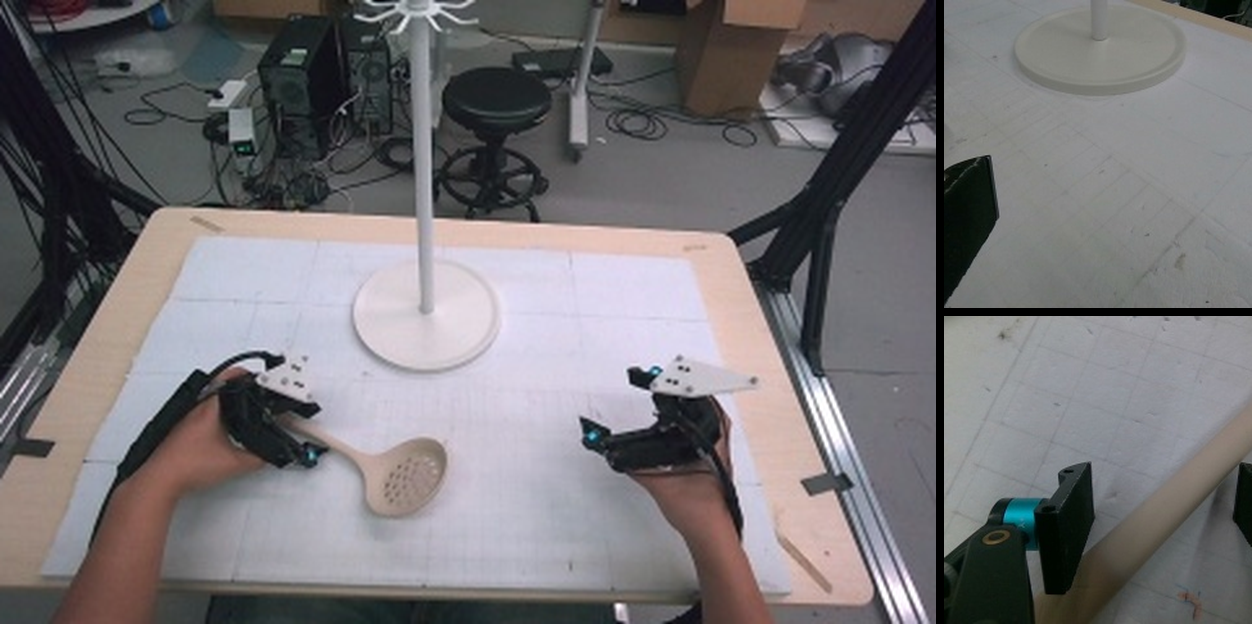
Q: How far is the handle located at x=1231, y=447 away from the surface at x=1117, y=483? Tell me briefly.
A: 4.5cm
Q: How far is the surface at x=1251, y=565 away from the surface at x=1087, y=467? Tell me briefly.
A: 7.1cm
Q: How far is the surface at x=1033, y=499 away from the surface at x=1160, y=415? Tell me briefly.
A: 6.5cm
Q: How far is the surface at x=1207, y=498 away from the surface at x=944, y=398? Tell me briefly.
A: 12.1cm
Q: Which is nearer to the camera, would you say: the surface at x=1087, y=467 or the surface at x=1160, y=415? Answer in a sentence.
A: The surface at x=1087, y=467 is the nearer one.
